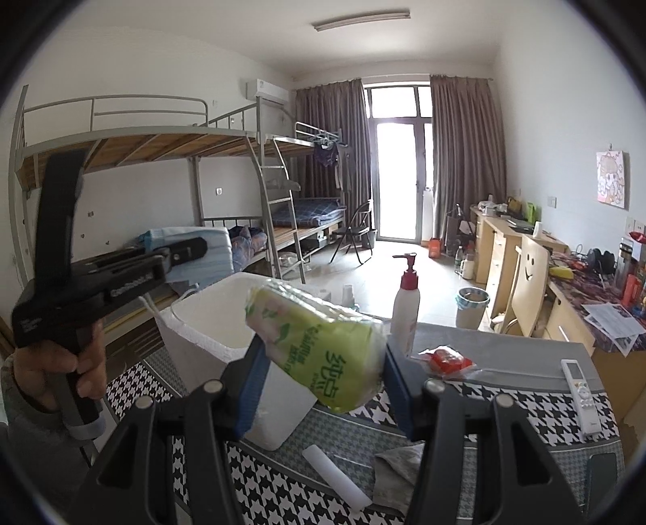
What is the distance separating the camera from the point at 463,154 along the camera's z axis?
2.855 metres

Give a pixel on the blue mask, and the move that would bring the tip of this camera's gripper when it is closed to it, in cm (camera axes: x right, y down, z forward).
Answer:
[219,250], offset (-9.8, -5.9, 8.9)

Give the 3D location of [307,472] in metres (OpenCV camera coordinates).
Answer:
(-0.019, 0.238, 0.227)

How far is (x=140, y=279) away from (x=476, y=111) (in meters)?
4.085

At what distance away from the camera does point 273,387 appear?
0.771 ft

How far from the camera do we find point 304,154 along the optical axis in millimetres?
3338

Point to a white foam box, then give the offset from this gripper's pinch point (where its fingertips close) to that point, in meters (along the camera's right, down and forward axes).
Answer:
(218, 323), offset (-0.164, 0.039, 0.226)

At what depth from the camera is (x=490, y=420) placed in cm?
5.8

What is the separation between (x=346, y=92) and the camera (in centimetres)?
320.1

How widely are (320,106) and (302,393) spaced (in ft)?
14.248

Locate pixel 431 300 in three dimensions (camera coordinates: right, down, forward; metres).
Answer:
(0.979, 0.233, 2.105)

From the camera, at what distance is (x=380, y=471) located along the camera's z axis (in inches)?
8.40

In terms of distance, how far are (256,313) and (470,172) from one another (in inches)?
150.42

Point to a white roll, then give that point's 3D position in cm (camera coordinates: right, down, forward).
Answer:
[337,477], at (1.6, 23.2, 21.4)

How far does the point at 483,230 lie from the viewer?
6.871 ft

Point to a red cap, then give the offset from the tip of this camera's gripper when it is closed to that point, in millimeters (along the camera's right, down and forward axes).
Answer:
(409, 281), offset (124, -27, 217)

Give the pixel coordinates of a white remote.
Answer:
(582, 396)

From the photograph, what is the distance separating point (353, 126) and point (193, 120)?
7.830 ft

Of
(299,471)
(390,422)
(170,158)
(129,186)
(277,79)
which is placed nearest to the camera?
(299,471)

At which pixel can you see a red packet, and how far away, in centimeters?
(446, 360), 36.5 centimeters

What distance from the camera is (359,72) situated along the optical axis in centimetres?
298.6

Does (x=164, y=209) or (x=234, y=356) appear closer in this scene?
(x=234, y=356)

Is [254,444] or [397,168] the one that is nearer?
[254,444]
